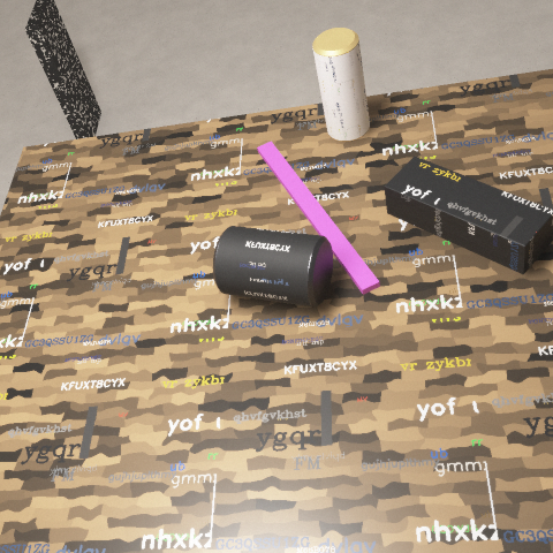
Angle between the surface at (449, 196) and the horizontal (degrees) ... 0 deg
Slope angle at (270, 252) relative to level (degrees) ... 19 deg
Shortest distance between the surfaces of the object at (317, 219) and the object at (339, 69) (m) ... 0.066 meters
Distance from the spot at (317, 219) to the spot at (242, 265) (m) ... 0.141 meters
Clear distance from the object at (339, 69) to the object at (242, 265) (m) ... 0.199 meters
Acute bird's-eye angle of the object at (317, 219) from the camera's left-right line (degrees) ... 65 deg
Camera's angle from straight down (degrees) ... 42 deg
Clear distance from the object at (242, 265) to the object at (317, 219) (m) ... 0.015 meters
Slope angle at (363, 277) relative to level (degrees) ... 1 deg
